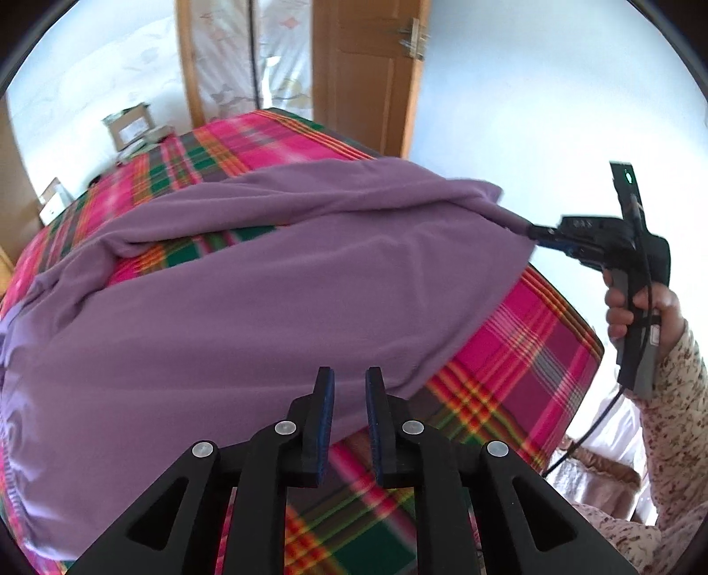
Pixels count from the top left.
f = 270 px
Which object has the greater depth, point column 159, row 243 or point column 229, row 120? Point column 229, row 120.
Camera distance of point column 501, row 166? 0.95 m.
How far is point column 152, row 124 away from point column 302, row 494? 1.46 m.
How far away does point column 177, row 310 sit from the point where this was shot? 0.18 m.
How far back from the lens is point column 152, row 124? 0.79 m.
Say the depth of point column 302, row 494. 0.12 m.
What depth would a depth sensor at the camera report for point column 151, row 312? 0.17 m.
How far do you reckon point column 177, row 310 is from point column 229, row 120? 0.51 m.
